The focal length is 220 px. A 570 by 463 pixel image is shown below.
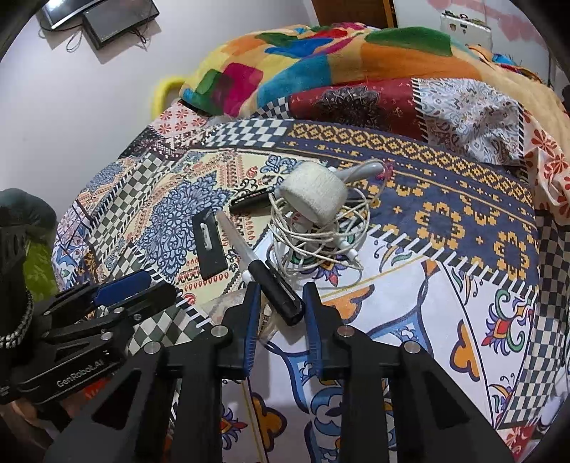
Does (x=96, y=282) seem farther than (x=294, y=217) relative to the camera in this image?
Yes

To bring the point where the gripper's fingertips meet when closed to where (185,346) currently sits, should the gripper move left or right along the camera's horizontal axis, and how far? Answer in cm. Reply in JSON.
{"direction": "left", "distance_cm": 3.6}

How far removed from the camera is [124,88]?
0.739 m

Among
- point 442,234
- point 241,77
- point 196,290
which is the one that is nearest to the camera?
point 442,234

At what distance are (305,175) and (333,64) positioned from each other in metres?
0.272

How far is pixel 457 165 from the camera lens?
5.78 inches

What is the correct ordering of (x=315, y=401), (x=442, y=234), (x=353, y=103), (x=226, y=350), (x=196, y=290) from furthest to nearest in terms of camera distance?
(x=353, y=103) → (x=196, y=290) → (x=442, y=234) → (x=315, y=401) → (x=226, y=350)

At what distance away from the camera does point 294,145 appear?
223 millimetres

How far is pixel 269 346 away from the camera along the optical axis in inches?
5.03

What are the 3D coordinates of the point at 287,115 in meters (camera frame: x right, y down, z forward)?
(0.016, -0.207, 0.337)

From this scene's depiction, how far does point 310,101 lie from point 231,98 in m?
0.253

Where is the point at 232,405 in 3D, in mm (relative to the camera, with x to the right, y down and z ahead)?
(-30, 111, 111)

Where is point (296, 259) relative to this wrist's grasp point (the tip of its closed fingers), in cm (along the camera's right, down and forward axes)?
(1.2, -2.1, 2.0)

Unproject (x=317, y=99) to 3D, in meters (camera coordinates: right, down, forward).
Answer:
(0.061, -0.208, 0.286)

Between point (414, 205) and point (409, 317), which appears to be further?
point (414, 205)

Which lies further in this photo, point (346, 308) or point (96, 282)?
point (96, 282)

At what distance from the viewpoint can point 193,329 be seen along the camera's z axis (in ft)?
0.490

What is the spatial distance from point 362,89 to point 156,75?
1220 mm

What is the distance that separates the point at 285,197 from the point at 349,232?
5.2 cm

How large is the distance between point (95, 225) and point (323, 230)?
0.391m

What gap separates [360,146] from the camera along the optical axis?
0.193 metres

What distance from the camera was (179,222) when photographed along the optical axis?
0.718 feet

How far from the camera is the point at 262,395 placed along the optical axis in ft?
0.363

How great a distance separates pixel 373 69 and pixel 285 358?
14.02 inches

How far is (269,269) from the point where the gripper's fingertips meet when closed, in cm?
1.8

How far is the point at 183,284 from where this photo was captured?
0.175 meters

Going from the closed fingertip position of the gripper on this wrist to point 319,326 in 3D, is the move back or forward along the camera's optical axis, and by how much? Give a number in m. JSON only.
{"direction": "back", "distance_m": 0.047}
